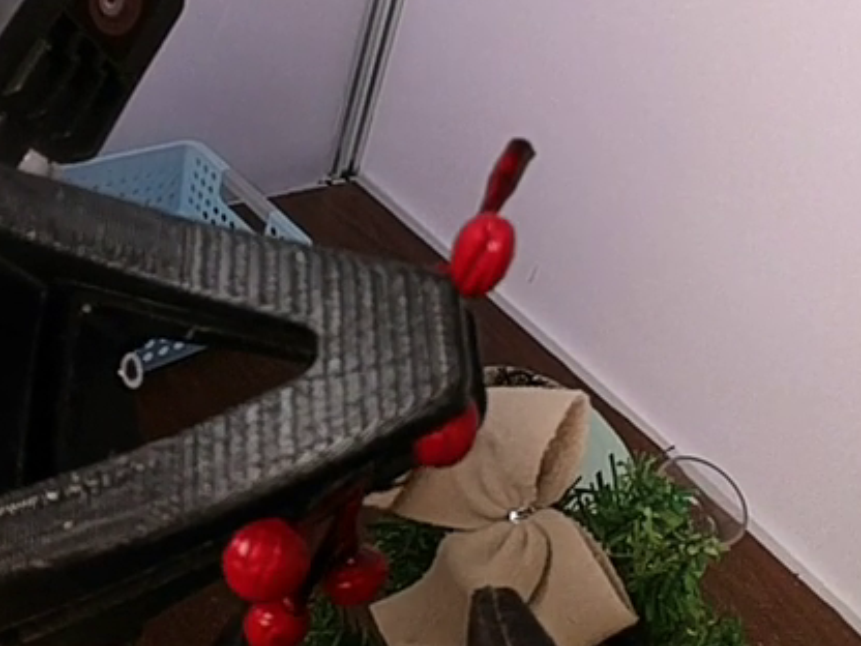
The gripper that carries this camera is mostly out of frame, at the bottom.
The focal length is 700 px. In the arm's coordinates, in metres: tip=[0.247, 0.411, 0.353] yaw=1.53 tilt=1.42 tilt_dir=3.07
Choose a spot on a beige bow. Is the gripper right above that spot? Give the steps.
Beige bow: at (518, 543)
Spot straight below the gripper: (382, 625)
Offset right in the image ≈ 0.059 m
Offset up in the image ≈ 0.068 m
Image right, in the arm's axes = (cos(yaw), sin(yaw)) = (cos(1.53), sin(1.53)) = (0.041, 0.999)
Image up, in the arm's axes = (-sin(yaw), cos(yaw)) = (-0.999, 0.041)
Move = offset right * image right + offset up * image up = 0.059 * (0.041, 0.999) + 0.068 * (-0.999, 0.041) = (-0.066, 0.062) m
New position = tip + move = (0.247, 0.411) + (-0.066, 0.062) = (0.181, 0.473) m
Distance to move = sqrt((-0.066)^2 + 0.062^2) = 0.091 m
Lined up (within 0.02 m)? 0.091 >= 0.02, so no
